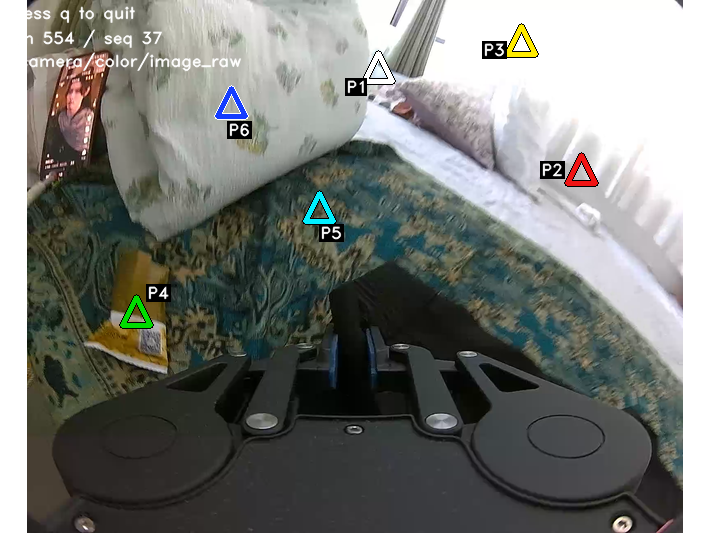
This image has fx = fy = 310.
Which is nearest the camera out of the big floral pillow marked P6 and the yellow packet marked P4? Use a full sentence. The big floral pillow marked P6 and the yellow packet marked P4 differ in depth, and the closer of them is the yellow packet.
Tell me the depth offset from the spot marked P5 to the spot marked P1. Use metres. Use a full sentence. The depth gap between the spot marked P5 and the farther spot marked P1 is 1.053 meters.
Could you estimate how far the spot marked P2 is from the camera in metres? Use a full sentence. The distance from the camera to the spot marked P2 is 1.215 meters.
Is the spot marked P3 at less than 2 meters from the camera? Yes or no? Yes.
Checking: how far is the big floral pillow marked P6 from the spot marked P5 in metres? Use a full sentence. The distance from the big floral pillow marked P6 to the spot marked P5 is 0.160 meters.
